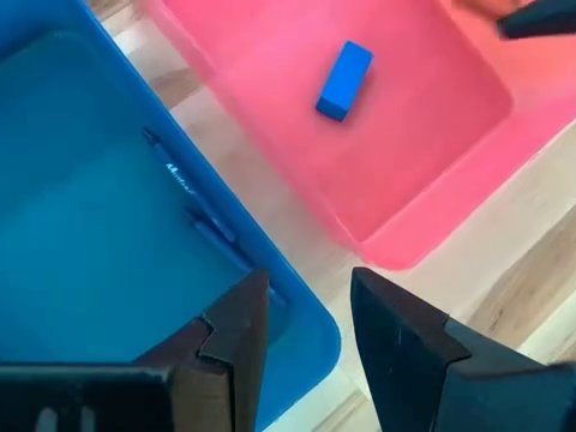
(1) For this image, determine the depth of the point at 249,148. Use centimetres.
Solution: 24.7 centimeters
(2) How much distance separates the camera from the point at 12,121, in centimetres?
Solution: 22.7 centimeters
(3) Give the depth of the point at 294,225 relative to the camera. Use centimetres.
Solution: 24.8 centimeters
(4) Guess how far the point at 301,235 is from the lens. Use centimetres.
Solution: 24.8 centimeters
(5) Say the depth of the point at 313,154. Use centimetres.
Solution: 25.3 centimeters
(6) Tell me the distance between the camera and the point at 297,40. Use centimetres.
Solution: 25.7 centimeters
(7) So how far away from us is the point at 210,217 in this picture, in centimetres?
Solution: 23.4 centimeters
